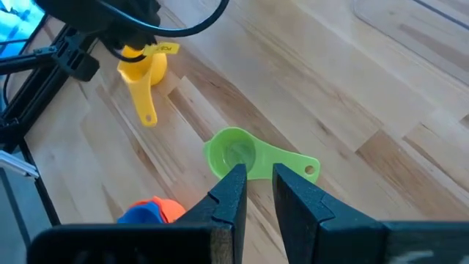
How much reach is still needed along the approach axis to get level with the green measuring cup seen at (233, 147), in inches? 7.5 in.
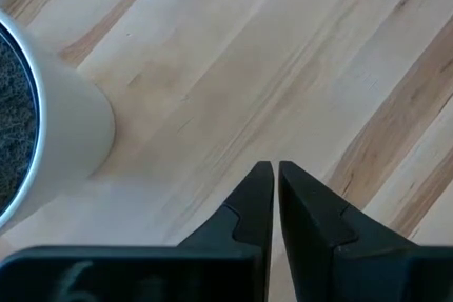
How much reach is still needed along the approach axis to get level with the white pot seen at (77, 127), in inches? 3.4 in.
